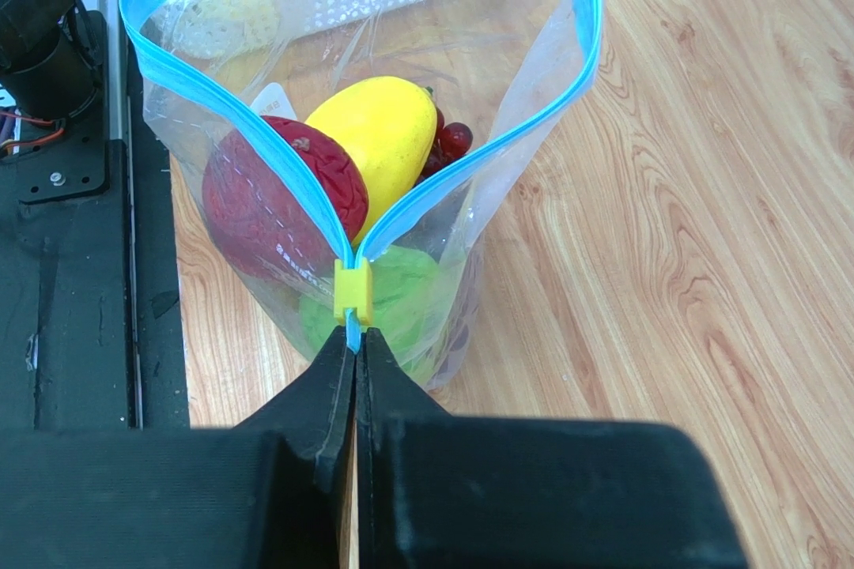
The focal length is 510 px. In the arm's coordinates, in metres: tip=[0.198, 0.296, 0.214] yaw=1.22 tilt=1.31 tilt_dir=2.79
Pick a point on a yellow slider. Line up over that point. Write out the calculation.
Yellow slider: at (353, 291)
Going straight down, the gripper lands at: (352, 341)
Offset right in the image ~ 0.001 m
Offset up in the image ~ 0.003 m
Image right, in the arm's axes = (cos(yaw), sin(yaw)) = (cos(1.22), sin(1.22)) = (0.344, 0.939)
Image up, in the arm's axes = (-sin(yaw), cos(yaw)) = (-0.939, 0.344)
Move = offset right * image right + offset up * image up = 0.001 * (0.344, 0.939) + 0.003 * (-0.939, 0.344) = (-0.002, 0.002) m
Target = tip + move = (0.198, 0.296) + (-0.002, 0.002) = (0.196, 0.298) m
Distance to move = sqrt((-0.002)**2 + 0.002**2) = 0.003 m
Lined up before the move (within 0.02 m)? 0.003 < 0.02, so yes
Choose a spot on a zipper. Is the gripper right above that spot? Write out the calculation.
Zipper: at (287, 164)
Going straight down, the gripper lands at: (352, 341)
Offset right in the image ~ -0.016 m
Offset up in the image ~ 0.036 m
Image right, in the arm's axes = (cos(yaw), sin(yaw)) = (cos(1.22), sin(1.22)) = (0.344, 0.939)
Image up, in the arm's axes = (-sin(yaw), cos(yaw)) = (-0.939, 0.344)
Move = offset right * image right + offset up * image up = -0.016 * (0.344, 0.939) + 0.036 * (-0.939, 0.344) = (-0.039, -0.003) m
Target = tip + move = (0.198, 0.296) + (-0.039, -0.003) = (0.159, 0.293) m
Distance to move = sqrt((-0.039)**2 + (-0.003)**2) = 0.039 m
Lined up (within 0.02 m)? 0.039 >= 0.02, so no
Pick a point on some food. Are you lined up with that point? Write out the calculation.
Food: at (377, 118)
Going straight down, the gripper lands at: (352, 341)
Offset right in the image ~ 0.012 m
Offset up in the image ~ 0.124 m
Image right, in the arm's axes = (cos(yaw), sin(yaw)) = (cos(1.22), sin(1.22)) = (0.344, 0.939)
Image up, in the arm's axes = (-sin(yaw), cos(yaw)) = (-0.939, 0.344)
Move = offset right * image right + offset up * image up = 0.012 * (0.344, 0.939) + 0.124 * (-0.939, 0.344) = (-0.112, 0.054) m
Target = tip + move = (0.198, 0.296) + (-0.112, 0.054) = (0.086, 0.350) m
Distance to move = sqrt((-0.112)**2 + 0.054**2) = 0.124 m
Lined up (within 0.02 m)? 0.124 >= 0.02, so no
